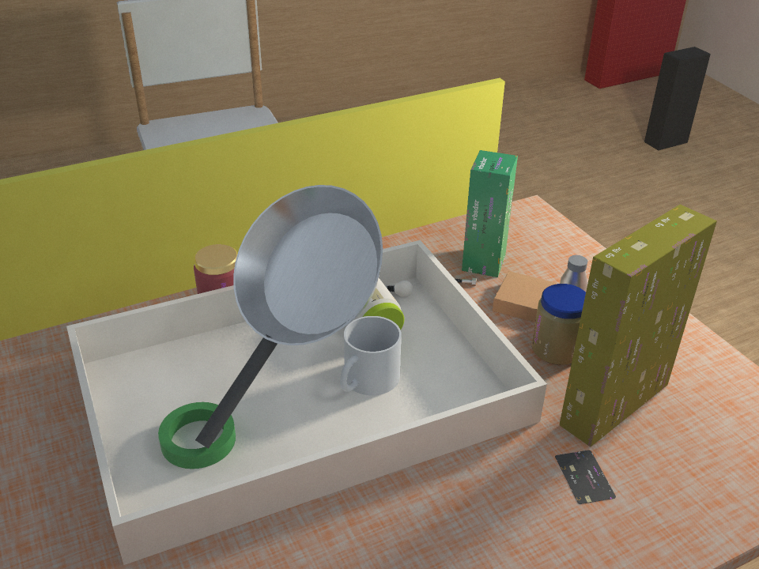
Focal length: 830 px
In this image, the depth of the card near (x=585, y=476) is roughly 1.1 meters.
In this image, the depth of the bulb near (x=402, y=288) is roughly 1.4 meters.
In this image, the depth of the box near (x=634, y=321) is roughly 1.1 meters.
In this image, the depth of the surface at (x=74, y=342) is roughly 1.2 meters.
In this image, the depth of the pan near (x=301, y=277) is roughly 1.2 meters.
In this image, the depth of the surface at (x=84, y=388) is roughly 1.1 meters.
The surface at (x=359, y=191) has a depth from the camera of 1.7 meters.
